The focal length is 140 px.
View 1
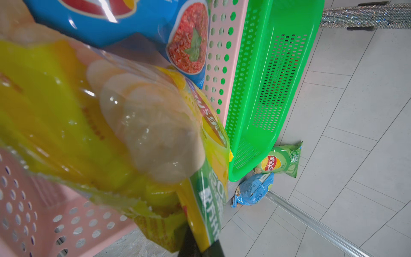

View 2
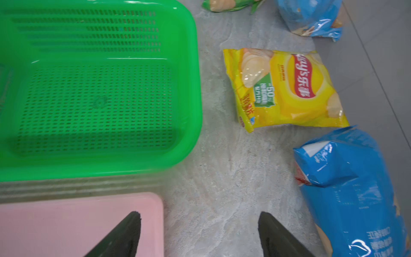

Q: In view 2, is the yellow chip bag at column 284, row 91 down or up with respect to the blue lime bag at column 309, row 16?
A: Down
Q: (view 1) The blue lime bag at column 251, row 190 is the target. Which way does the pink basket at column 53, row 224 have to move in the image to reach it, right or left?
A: Right
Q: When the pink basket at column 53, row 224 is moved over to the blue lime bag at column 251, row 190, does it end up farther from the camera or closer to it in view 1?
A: Farther
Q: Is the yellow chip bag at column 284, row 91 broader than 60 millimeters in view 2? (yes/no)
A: Yes
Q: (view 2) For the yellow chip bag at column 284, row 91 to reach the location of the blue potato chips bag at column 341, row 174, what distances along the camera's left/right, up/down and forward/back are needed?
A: 56 millimeters right, 122 millimeters down, 42 millimeters back
